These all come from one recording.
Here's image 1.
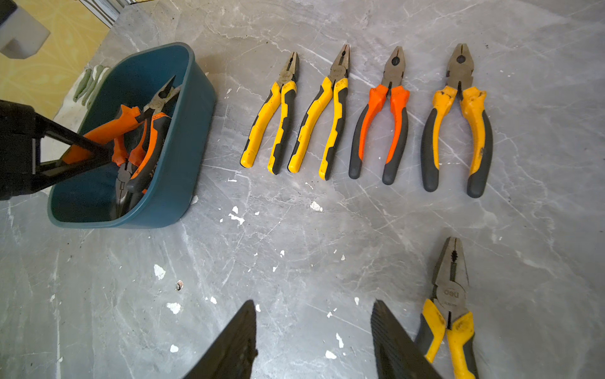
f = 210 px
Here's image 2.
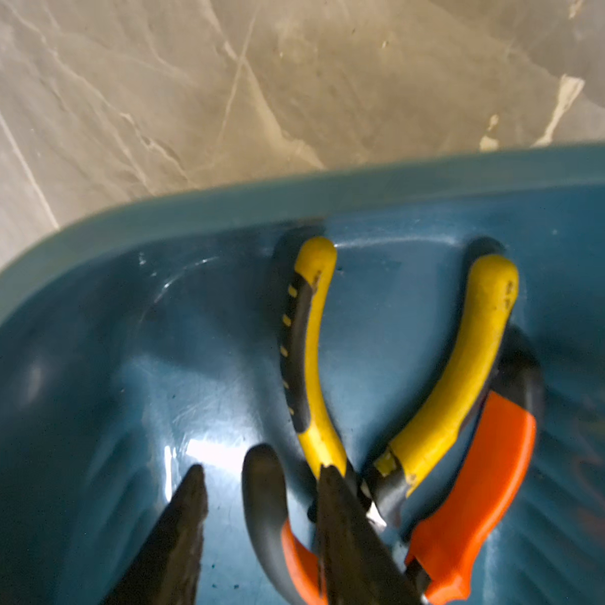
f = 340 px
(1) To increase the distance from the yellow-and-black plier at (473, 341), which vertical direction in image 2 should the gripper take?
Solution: down
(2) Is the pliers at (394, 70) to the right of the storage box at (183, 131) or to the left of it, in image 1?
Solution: right
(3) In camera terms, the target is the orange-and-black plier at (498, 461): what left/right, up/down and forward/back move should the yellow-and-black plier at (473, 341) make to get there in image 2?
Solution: right by 1.3 centimetres, then down by 4.0 centimetres, then forward by 0.6 centimetres
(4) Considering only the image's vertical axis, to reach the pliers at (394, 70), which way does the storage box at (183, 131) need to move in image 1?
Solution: up
